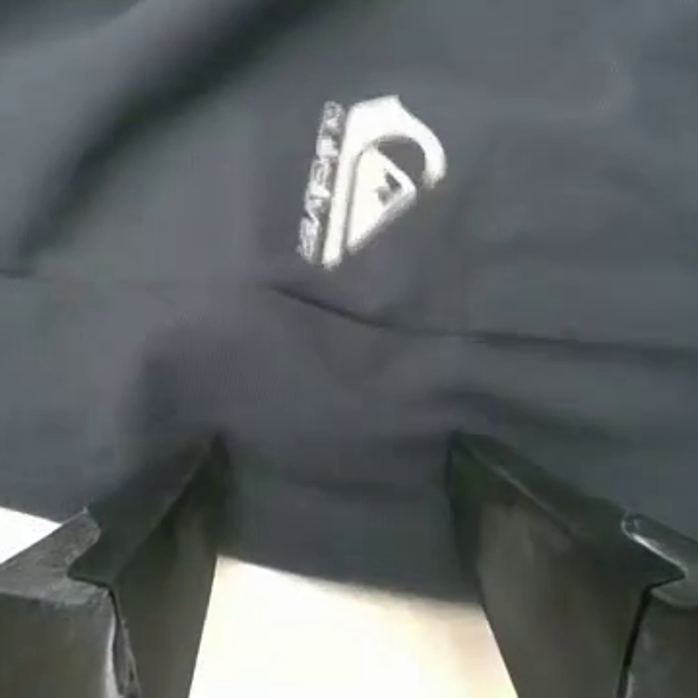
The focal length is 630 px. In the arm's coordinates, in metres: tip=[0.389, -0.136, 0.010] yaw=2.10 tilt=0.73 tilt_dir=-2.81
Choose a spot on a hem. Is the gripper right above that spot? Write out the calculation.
Hem: at (332, 475)
Spot straight below the gripper: (326, 469)
Error right in the picture ~ 0.002 m
Error up in the picture ~ -0.001 m
Picture right, in the arm's axes = (cos(yaw), sin(yaw)) = (cos(2.10), sin(2.10)) = (-0.505, 0.863)
Picture up, in the arm's axes = (-sin(yaw), cos(yaw)) = (-0.863, -0.505)
Move = error right * picture right + error up * picture up = 0.002 * (-0.505, 0.863) + (-0.001) * (-0.863, -0.505) = (0.000, 0.002) m
New position = tip + move = (0.389, -0.136) + (0.000, 0.002) = (0.389, -0.134) m
Length of the move = sqrt(0.000**2 + 0.002**2) = 0.002 m
Lined up (within 0.02 m)? 0.002 < 0.02, so yes
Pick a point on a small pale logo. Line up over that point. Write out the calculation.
Small pale logo: at (371, 179)
Spot straight below the gripper: (326, 469)
Error right in the picture ~ 0.009 m
Error up in the picture ~ 0.056 m
Picture right, in the arm's axes = (cos(yaw), sin(yaw)) = (cos(2.10), sin(2.10)) = (-0.505, 0.863)
Picture up, in the arm's axes = (-sin(yaw), cos(yaw)) = (-0.863, -0.505)
Move = error right * picture right + error up * picture up = 0.009 * (-0.505, 0.863) + 0.056 * (-0.863, -0.505) = (-0.053, -0.021) m
New position = tip + move = (0.389, -0.136) + (-0.053, -0.021) = (0.336, -0.157) m
Length of the move = sqrt((-0.053)**2 + (-0.021)**2) = 0.057 m
Lined up before moving (within 0.02 m)? 0.057 >= 0.02, so no
